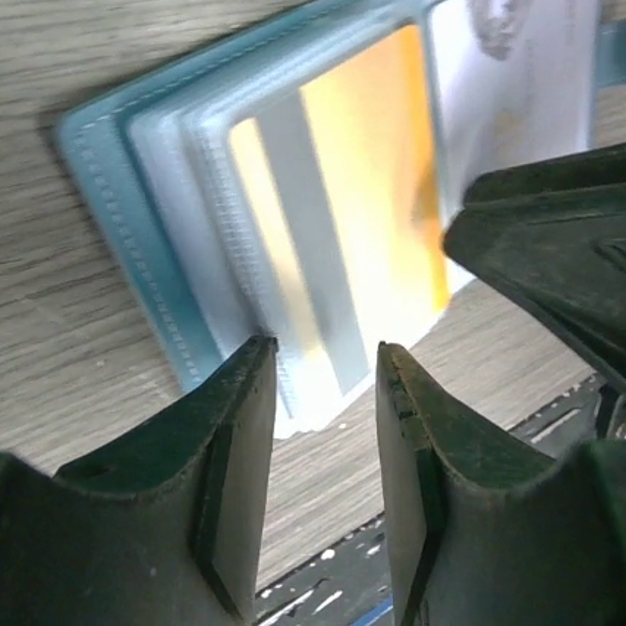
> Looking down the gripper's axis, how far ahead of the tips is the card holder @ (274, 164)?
Looks like 1.6 cm.
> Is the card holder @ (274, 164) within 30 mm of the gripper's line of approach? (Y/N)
N.
